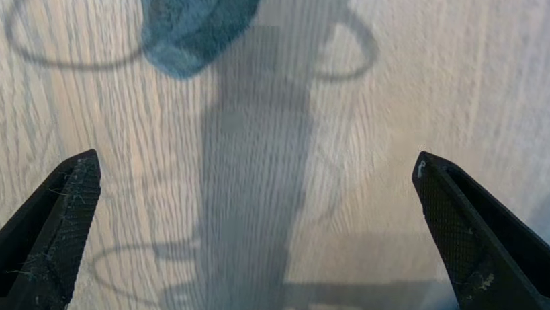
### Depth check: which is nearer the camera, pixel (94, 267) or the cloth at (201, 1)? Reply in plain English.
Weighing pixel (94, 267) against the cloth at (201, 1) for camera distance, the nearer is the cloth at (201, 1).

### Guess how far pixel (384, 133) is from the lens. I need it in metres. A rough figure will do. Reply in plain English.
Along the camera's viewing axis, pixel (384, 133) is 0.40 metres out.

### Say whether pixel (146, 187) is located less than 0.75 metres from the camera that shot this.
yes

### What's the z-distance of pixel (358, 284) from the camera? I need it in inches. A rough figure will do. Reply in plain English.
In this image, the depth of pixel (358, 284) is roughly 20 inches.

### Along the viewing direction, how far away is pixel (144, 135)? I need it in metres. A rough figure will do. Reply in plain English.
In camera coordinates, pixel (144, 135) has a depth of 0.37 metres.

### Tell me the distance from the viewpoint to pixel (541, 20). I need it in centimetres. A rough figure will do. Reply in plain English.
Pixel (541, 20) sits 36 centimetres from the camera.

